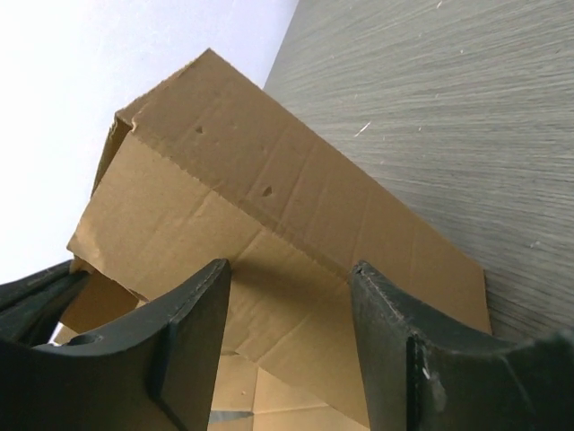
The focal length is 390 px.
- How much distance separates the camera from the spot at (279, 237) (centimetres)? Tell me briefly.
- The spot at (279, 237) has a depth from the camera of 13.8 cm.
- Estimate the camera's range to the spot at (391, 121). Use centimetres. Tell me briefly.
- Seen from the camera, the spot at (391, 121) lies at a depth of 33.6 cm.
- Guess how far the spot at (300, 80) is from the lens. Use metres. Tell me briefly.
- From the lens, the spot at (300, 80) is about 0.581 m away.
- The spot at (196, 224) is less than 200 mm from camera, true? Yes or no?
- yes
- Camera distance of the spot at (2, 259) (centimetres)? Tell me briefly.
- The spot at (2, 259) lies at roughly 73.6 cm from the camera.
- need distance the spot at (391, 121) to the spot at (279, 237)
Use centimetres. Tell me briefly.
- distance from the spot at (391, 121) to the spot at (279, 237) is roughly 23.6 cm
